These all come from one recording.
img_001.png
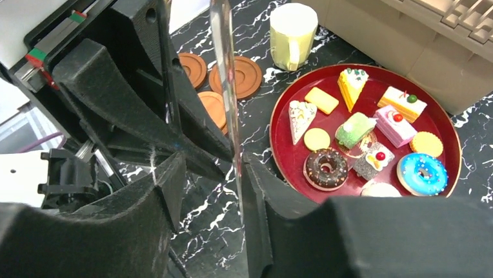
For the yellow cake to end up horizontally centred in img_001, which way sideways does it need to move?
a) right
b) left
b
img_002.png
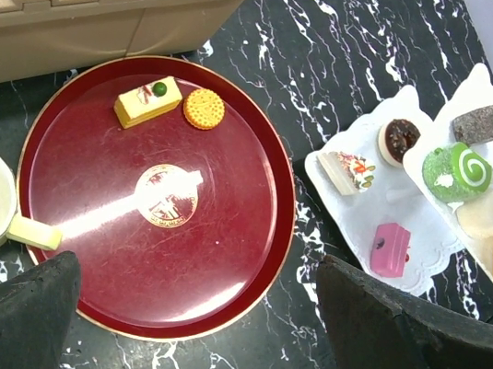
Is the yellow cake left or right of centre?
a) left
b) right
a
